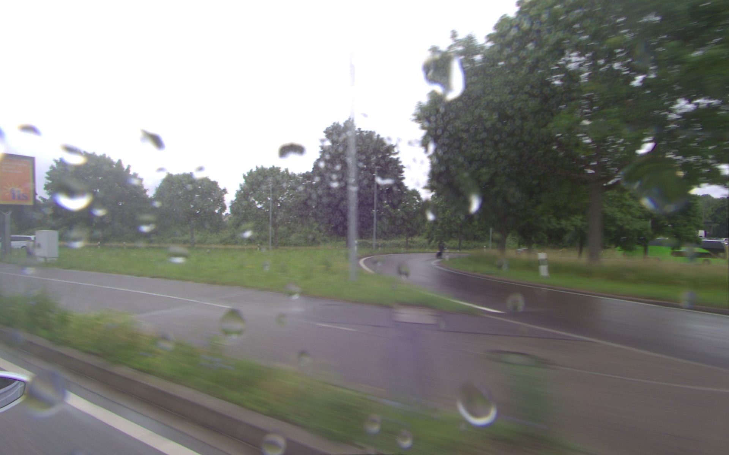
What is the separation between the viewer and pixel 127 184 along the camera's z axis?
48.7 metres

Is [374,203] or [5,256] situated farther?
[374,203]

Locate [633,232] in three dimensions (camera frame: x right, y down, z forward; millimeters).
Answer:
(33552, -223, 46500)

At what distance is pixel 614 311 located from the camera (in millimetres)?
8503

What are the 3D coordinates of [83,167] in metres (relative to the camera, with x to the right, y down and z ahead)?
(-35.04, -8.04, 46.39)

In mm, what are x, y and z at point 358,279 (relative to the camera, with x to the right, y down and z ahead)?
(-178, 1187, 10184)

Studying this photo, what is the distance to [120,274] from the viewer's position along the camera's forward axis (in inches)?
442

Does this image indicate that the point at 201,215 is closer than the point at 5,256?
No

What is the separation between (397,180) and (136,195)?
1418 inches

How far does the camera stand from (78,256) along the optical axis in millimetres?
16315

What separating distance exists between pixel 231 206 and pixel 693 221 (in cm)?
6277

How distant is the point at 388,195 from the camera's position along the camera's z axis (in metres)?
42.2

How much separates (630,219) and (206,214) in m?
57.6

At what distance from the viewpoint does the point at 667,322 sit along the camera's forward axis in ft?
24.3

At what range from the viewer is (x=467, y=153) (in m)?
15.5

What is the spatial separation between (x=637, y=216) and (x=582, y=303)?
48.8 meters

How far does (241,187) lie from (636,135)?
2058 inches

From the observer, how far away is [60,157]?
152 ft

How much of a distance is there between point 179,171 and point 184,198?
3879 mm

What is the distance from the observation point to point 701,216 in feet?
159

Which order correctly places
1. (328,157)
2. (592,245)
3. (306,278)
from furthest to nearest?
(328,157) → (592,245) → (306,278)

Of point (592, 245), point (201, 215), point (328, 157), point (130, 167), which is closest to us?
point (592, 245)

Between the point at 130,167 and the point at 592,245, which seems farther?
the point at 130,167
